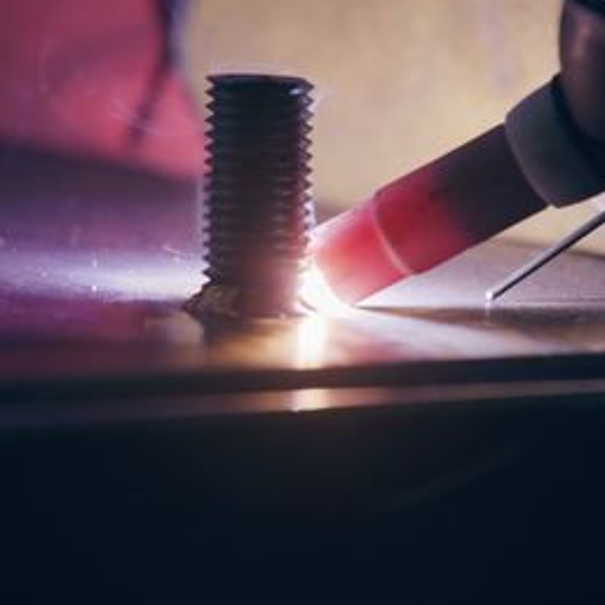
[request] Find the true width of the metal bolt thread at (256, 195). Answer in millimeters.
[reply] 17 millimeters
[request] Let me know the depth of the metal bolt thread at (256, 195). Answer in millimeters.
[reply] 293 millimeters
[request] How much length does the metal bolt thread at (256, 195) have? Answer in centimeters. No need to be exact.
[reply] 4 centimeters
